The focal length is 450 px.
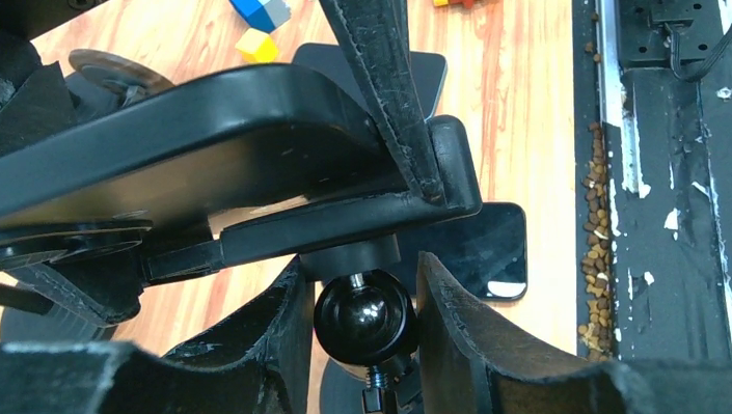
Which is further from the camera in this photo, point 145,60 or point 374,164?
point 145,60

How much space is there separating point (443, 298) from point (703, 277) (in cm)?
26.3

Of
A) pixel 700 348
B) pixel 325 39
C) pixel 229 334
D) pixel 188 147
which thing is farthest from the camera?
pixel 325 39

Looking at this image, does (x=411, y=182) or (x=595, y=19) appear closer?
(x=411, y=182)

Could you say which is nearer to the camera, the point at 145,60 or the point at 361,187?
the point at 361,187

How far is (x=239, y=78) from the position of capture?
0.055m

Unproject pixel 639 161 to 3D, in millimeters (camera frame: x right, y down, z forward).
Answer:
(196, -33, 316)

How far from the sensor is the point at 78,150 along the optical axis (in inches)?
2.29

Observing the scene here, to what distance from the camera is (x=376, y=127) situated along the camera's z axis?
8.4 centimetres

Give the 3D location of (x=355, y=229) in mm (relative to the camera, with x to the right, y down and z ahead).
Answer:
(-2, 5, 101)

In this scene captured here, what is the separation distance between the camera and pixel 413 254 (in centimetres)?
32.2

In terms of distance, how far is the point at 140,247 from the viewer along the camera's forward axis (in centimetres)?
11.5

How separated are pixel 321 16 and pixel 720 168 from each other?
366mm

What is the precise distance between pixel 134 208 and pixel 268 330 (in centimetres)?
3.1

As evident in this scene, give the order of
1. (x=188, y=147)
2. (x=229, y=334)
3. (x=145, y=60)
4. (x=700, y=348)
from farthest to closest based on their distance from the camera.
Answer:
(x=145, y=60)
(x=700, y=348)
(x=229, y=334)
(x=188, y=147)

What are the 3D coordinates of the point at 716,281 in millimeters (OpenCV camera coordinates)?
(219, 47, 272)

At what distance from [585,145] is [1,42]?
341 mm

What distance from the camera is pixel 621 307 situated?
0.281 m

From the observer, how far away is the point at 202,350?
71mm

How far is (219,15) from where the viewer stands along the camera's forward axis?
495 mm

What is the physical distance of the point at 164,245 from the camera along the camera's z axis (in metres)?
0.113

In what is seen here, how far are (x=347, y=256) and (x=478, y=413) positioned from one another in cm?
5.6

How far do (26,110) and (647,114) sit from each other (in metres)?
0.367
